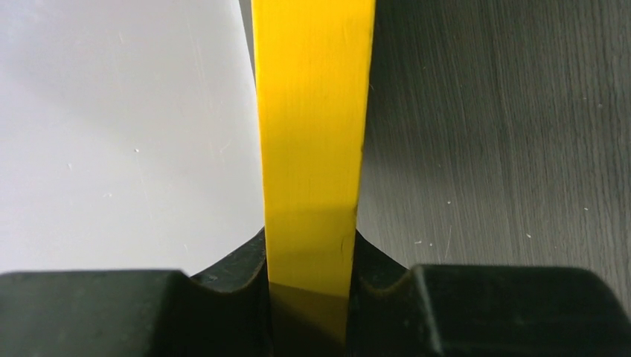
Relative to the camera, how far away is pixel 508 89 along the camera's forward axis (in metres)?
0.238

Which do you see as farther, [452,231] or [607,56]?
[452,231]

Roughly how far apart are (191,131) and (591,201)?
0.592m

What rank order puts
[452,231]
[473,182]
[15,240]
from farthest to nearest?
1. [15,240]
2. [452,231]
3. [473,182]

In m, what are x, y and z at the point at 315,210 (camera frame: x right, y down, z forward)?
(0.000, 0.006, 0.071)

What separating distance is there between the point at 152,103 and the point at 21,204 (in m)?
0.257

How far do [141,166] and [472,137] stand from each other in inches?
21.17

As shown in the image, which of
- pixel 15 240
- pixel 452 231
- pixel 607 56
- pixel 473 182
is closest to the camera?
pixel 607 56

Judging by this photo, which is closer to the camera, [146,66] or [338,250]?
[338,250]

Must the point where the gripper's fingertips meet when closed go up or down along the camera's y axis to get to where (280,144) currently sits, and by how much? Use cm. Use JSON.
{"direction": "up", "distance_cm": 2.5}

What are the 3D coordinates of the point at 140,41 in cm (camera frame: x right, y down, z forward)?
(-31.2, -24.9, 56.8)

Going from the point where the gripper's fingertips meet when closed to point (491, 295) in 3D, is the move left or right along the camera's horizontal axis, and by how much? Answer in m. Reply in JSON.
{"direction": "right", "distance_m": 0.020}

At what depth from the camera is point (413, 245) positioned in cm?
35.8

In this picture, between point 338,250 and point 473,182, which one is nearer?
point 338,250

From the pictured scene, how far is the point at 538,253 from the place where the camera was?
0.244 metres

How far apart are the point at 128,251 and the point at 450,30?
59.3 cm

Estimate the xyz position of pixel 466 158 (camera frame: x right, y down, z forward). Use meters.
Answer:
(0.133, -0.020, 0.280)

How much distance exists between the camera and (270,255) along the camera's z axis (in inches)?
2.98

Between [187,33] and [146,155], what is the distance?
242 millimetres

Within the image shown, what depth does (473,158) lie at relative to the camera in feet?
0.901

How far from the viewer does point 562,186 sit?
0.727 feet

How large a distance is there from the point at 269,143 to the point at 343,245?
30 millimetres

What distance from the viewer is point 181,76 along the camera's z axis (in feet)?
1.977

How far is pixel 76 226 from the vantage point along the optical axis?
530 mm

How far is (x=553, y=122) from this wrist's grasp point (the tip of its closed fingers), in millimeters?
188

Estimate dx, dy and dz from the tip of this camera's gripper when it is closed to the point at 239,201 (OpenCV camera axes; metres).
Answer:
(-0.152, 0.026, 0.513)

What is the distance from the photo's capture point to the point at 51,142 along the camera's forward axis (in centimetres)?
51.2
